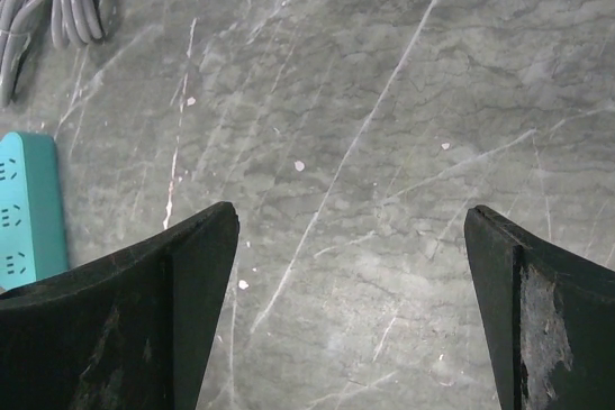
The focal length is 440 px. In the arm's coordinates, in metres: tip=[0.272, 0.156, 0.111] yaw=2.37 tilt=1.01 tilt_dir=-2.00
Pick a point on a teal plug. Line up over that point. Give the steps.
Teal plug: at (34, 251)
Going straight down, the gripper lands at: (452, 196)
Gap right in the picture ≈ -0.359 m
Gap up in the picture ≈ -0.056 m
Picture right, in the arm's axes = (cos(yaw), sin(yaw)) = (cos(2.37), sin(2.37)) = (-0.717, 0.697)
Picture up, in the arm's axes = (-sin(yaw), cos(yaw)) = (-0.697, -0.717)
Move = gap right * picture right + gap up * picture up = -0.359 * (-0.717, 0.697) + (-0.056) * (-0.697, -0.717) = (0.296, -0.210) m
Goal = tip + move = (0.272, 0.156) + (0.296, -0.210) = (0.568, -0.054) m
Length of the move = sqrt(0.296^2 + (-0.210)^2) = 0.363 m
Already lined up (within 0.02 m)? 0.363 >= 0.02, so no
